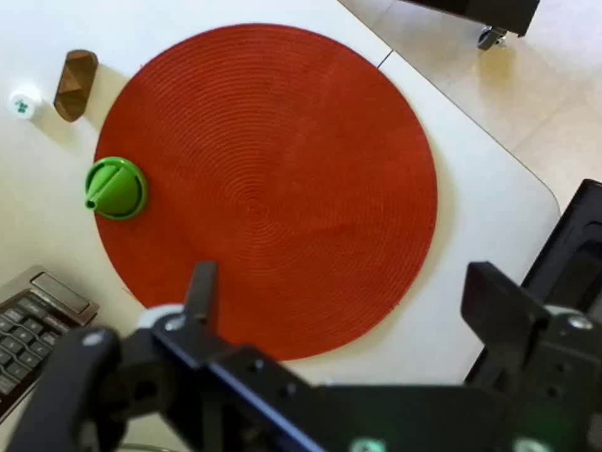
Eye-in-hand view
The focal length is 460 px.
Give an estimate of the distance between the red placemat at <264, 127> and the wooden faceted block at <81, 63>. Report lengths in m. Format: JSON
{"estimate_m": 0.193}

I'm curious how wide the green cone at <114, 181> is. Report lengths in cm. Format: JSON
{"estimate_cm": 6.2}

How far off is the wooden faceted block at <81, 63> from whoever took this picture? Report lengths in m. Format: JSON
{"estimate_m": 0.457}

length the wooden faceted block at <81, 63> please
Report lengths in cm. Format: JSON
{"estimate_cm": 7.1}

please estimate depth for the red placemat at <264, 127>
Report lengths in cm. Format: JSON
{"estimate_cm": 47.4}

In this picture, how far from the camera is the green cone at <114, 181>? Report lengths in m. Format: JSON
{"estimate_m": 0.467}

